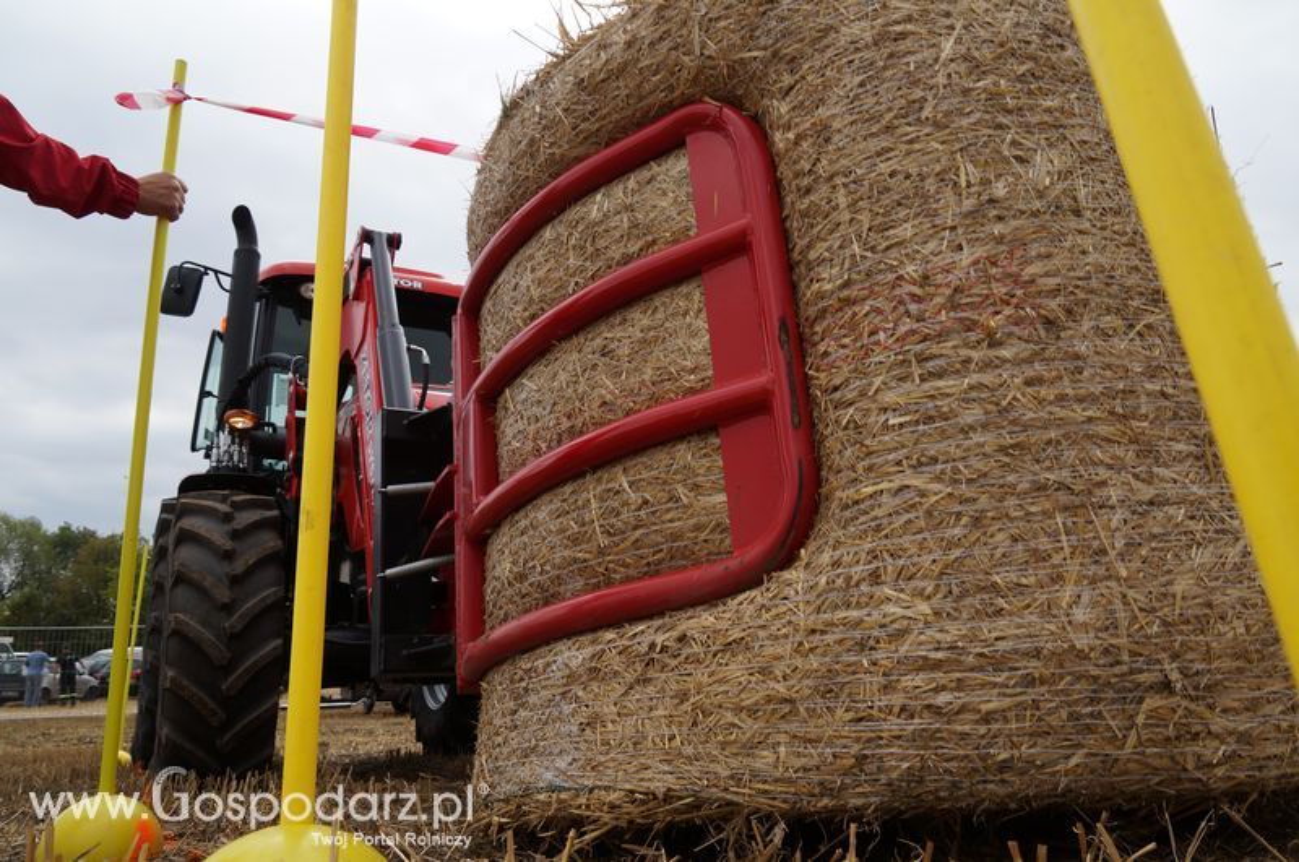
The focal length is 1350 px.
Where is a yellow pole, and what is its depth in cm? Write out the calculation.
Position in the image: (138, 469)
Endpoints: (106, 788), (177, 60)
Size in the image = √((177 − 106)² + (788 − 60)²) = 731 px
Real size ≈ 148.2 cm
Depth = focal length × real size ÷ size in the image = 1350 × 148.2 ÷ 731 = 273.7 cm
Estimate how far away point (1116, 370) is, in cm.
210.1
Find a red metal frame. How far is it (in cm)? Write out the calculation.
Position in the image: (731, 401)
Endpoints: (473, 684), (746, 119)
Size in the image = √((746 − 473)² + (684 − 119)²) = 627 px
Real size ≈ 107.6 cm
Depth = focal length × real size ÷ size in the image = 1350 × 107.6 ÷ 627 = 231.7 cm
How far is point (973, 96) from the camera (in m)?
2.21
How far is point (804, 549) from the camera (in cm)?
218.1
